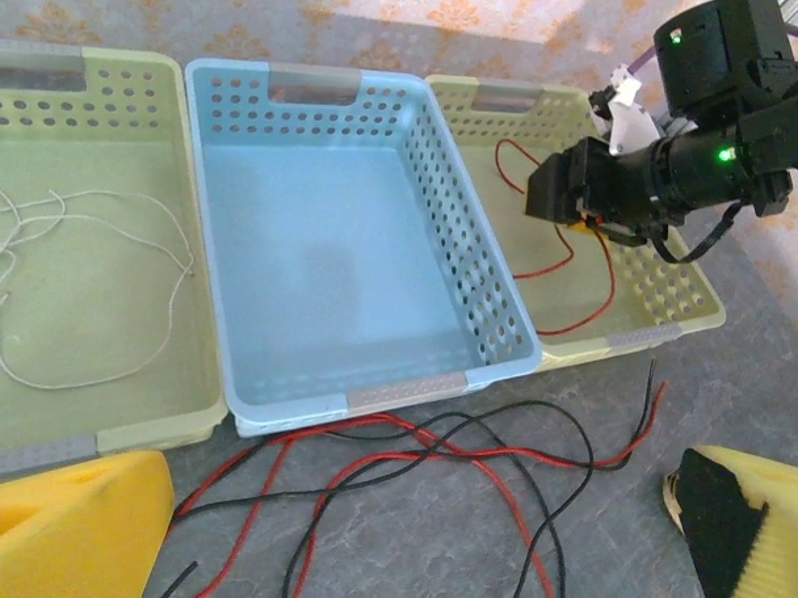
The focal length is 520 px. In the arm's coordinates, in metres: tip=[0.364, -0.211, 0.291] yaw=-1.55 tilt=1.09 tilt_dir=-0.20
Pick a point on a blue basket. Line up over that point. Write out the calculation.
Blue basket: pixel (365, 297)
Spot straight below the gripper: (256, 584)
Offset right in the picture ≈ 0.054 m
Offset up in the picture ≈ 0.210 m
Picture right, in the arm's axes = (cos(yaw), sin(yaw)) = (cos(-1.55), sin(-1.55)) = (0.021, -1.000)
Picture up, in the arm's axes = (-sin(yaw), cos(yaw)) = (1.000, 0.021)
Move = offset right · picture right + offset up · picture up = 0.054 · (0.021, -1.000) + 0.210 · (1.000, 0.021) = (0.211, -0.050) m
Goal = tip + move = (0.364, -0.211) + (0.211, -0.050) = (0.575, -0.261) m
Length of the move = √(0.211² + (-0.050)²) = 0.217 m
Lined up to begin with (within 0.02 m)? 0.217 ≥ 0.02, so no
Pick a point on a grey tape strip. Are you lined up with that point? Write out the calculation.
Grey tape strip: pixel (418, 391)
Spot straight below the gripper: (256, 584)
Offset right in the picture ≈ 0.070 m
Offset up in the picture ≈ 0.098 m
Picture right, in the arm's axes = (cos(yaw), sin(yaw)) = (cos(-1.55), sin(-1.55)) = (0.021, -1.000)
Picture up, in the arm's axes = (-sin(yaw), cos(yaw)) = (1.000, 0.021)
Move = offset right · picture right + offset up · picture up = 0.070 · (0.021, -1.000) + 0.098 · (1.000, 0.021) = (0.099, -0.068) m
Goal = tip + move = (0.364, -0.211) + (0.099, -0.068) = (0.463, -0.279) m
Length of the move = √(0.099² + (-0.068)²) = 0.120 m
Lined up (within 0.02 m)? 0.120 ≥ 0.02, so no
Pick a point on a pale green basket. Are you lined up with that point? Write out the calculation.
Pale green basket: pixel (92, 118)
Spot straight below the gripper: (256, 584)
Offset right in the picture ≈ -0.182 m
Offset up in the picture ≈ 0.316 m
Picture right, in the arm's axes = (cos(yaw), sin(yaw)) = (cos(-1.55), sin(-1.55)) = (0.021, -1.000)
Picture up, in the arm's axes = (-sin(yaw), cos(yaw)) = (1.000, 0.021)
Move = offset right · picture right + offset up · picture up = -0.182 · (0.021, -1.000) + 0.316 · (1.000, 0.021) = (0.312, 0.189) m
Goal = tip + move = (0.364, -0.211) + (0.312, 0.189) = (0.676, -0.022) m
Length of the move = √(0.312² + 0.189²) = 0.365 m
Lined up (within 0.02 m)? 0.365 ≥ 0.02, so no
